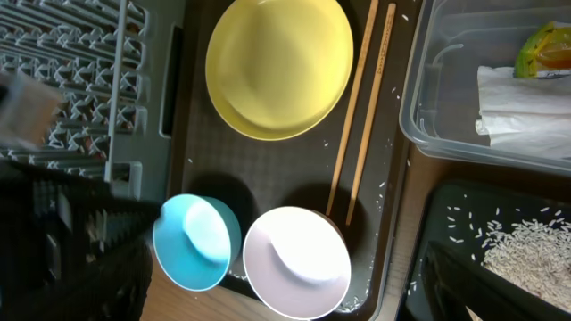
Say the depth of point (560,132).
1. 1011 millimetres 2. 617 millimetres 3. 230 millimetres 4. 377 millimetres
3. 230 millimetres
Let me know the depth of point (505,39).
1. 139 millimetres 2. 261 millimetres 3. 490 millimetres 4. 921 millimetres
2. 261 millimetres
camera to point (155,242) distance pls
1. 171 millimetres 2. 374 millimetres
2. 374 millimetres
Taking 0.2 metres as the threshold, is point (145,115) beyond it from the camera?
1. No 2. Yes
2. Yes
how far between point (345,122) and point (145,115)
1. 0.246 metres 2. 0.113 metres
1. 0.246 metres
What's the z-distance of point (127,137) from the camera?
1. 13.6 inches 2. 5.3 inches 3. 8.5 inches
1. 13.6 inches
